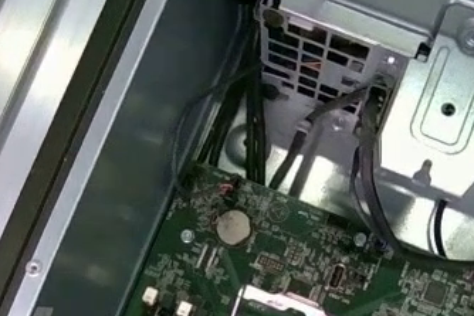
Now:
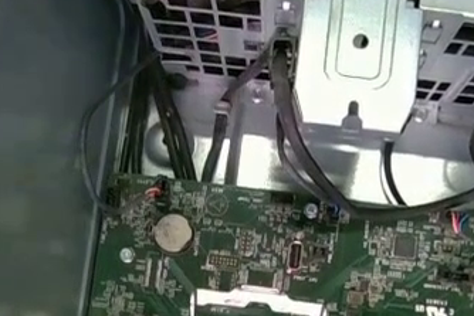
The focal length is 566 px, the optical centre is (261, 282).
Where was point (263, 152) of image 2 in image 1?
[329, 174]
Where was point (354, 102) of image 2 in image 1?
[428, 161]
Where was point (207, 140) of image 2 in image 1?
[283, 152]
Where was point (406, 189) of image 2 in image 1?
[449, 242]
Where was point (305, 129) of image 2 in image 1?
[379, 172]
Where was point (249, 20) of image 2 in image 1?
[353, 61]
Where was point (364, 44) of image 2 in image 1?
[450, 112]
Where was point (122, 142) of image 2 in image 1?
[207, 134]
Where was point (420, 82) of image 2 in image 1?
out of view
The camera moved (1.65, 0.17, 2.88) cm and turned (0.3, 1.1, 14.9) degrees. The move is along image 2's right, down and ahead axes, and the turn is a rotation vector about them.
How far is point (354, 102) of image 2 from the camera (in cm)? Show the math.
Match in image 1: (428, 161)
Lens distortion: small
With the camera's turn undone = (428, 161) rotated by (-0.3, -1.1, -14.9) degrees = (380, 127)
Shift in x = 380 - 354 = 26 px
Pixels from centre = 380 - 261 = 119 px
Depth = (focal length * move right - pixels from centre * move ahead) / shift = (566 * 1.65 - 119 * 2.88) / 26 = (933.9 - 342.72) / 26 = 591.18 / 26 = 22.7 cm
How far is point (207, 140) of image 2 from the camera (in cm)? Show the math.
Match in image 1: (283, 152)
Lens distortion: small
With the camera's turn undone = (283, 152) rotated by (-0.3, -1.1, -14.9) degrees = (238, 155)
Shift in x = 238 - 207 = 31 px
Pixels from centre = 238 - 261 = -23 px
Depth = (focal length * move right - pixels from centre * move ahead) / shift = (566 * 1.65 - (-23) * 2.88) / 31 = (933.9 - (-66.24)) / 31 = 1000.14 / 31 = 32.3 cm
